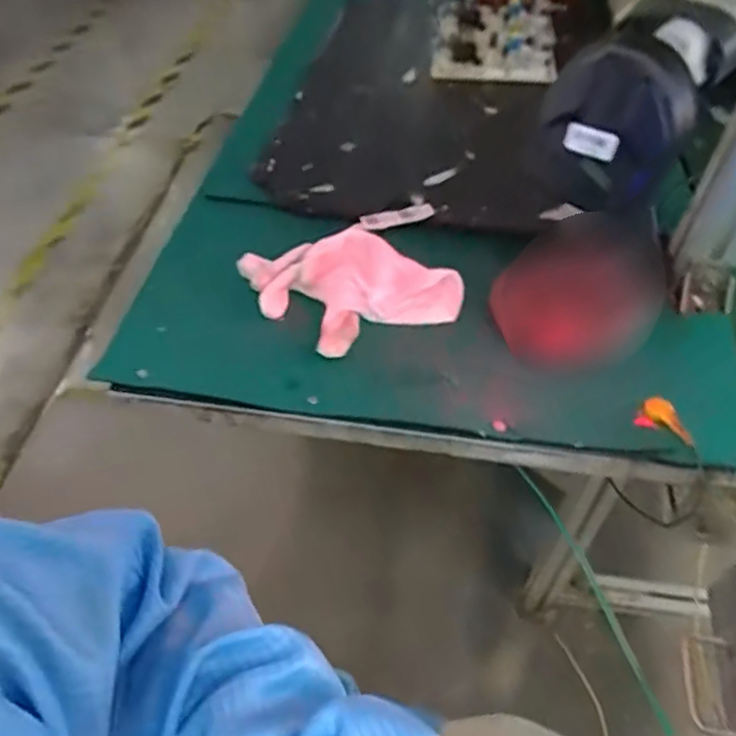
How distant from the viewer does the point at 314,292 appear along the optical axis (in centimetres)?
50.0

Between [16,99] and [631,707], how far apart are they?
2.08 m

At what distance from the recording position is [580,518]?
814mm

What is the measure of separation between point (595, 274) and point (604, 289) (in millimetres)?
13

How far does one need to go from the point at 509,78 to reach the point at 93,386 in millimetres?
1047

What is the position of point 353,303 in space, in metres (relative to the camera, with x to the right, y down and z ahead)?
(-0.011, -0.049, 0.487)

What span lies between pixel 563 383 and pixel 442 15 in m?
0.61

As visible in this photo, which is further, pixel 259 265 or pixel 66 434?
pixel 66 434

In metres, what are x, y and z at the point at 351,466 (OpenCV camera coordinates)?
(-0.036, 0.211, 1.400)

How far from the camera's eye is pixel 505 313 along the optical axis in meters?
0.49

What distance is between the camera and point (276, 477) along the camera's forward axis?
4.845ft

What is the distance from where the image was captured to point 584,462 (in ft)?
1.39

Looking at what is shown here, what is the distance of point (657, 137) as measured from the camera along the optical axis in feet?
1.06

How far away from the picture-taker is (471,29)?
80.1 centimetres

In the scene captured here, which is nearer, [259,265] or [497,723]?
[259,265]

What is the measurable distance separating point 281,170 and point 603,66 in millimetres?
343

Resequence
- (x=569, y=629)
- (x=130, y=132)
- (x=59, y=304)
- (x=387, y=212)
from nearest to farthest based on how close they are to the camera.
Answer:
(x=387, y=212) < (x=569, y=629) < (x=59, y=304) < (x=130, y=132)

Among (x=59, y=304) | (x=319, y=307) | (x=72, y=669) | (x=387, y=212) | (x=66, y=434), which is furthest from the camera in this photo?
(x=59, y=304)

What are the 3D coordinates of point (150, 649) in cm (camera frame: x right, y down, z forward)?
(-9.8, 12.7, 29.3)

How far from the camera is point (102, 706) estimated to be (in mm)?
254

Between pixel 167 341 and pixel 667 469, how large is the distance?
35.8 centimetres

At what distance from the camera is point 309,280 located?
50.2cm

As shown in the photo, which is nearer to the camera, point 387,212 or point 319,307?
point 319,307
